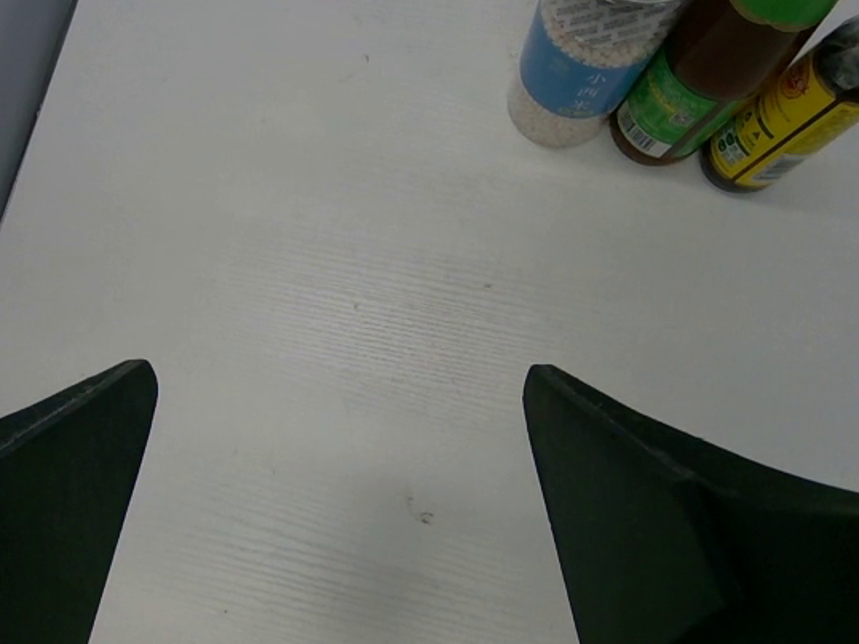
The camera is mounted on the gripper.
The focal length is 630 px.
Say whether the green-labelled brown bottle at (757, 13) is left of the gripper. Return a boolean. false
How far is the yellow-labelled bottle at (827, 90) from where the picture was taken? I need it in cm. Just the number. 25
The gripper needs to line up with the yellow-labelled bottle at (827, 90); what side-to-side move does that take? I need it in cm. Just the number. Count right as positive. +20
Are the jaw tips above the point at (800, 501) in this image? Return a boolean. true
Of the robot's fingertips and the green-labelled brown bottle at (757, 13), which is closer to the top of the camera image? the green-labelled brown bottle at (757, 13)
